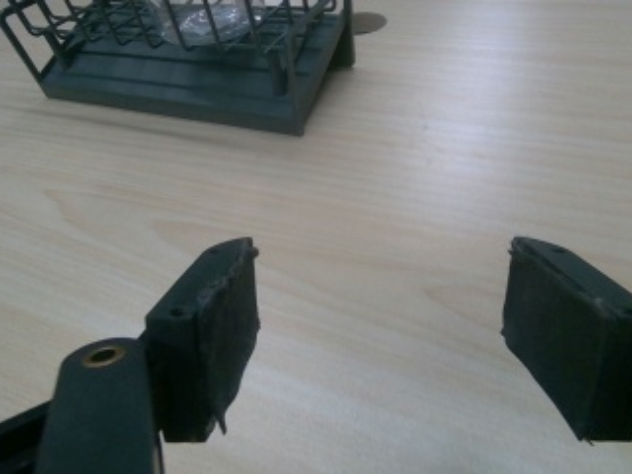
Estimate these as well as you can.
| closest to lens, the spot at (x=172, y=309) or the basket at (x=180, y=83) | the spot at (x=172, y=309) |
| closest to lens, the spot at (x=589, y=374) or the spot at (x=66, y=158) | the spot at (x=589, y=374) |
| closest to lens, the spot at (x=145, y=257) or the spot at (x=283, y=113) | the spot at (x=145, y=257) |
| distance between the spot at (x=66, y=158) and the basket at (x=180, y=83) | 9.0 cm |
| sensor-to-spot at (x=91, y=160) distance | 28.6 cm |
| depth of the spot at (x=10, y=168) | 29.3 cm |
